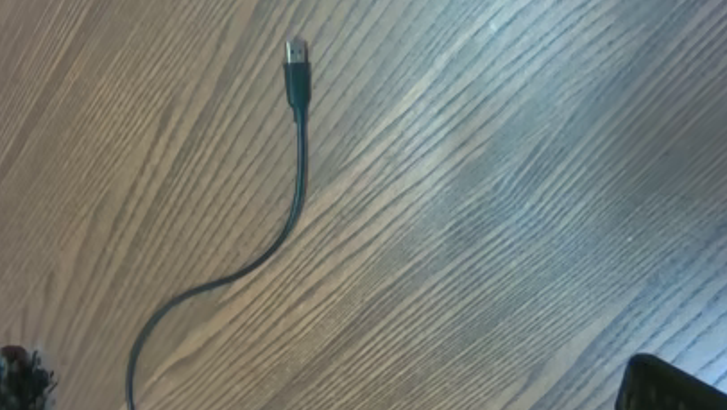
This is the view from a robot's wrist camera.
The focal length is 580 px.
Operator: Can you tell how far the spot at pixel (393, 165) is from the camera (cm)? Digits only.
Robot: 35.0
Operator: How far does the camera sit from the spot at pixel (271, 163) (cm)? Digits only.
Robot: 37.7
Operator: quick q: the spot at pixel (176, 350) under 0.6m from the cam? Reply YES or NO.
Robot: YES
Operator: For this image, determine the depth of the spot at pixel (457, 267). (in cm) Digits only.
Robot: 34.9
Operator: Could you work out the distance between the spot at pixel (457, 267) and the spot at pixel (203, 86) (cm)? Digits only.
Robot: 20.3
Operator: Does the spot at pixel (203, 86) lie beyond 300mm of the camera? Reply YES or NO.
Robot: YES
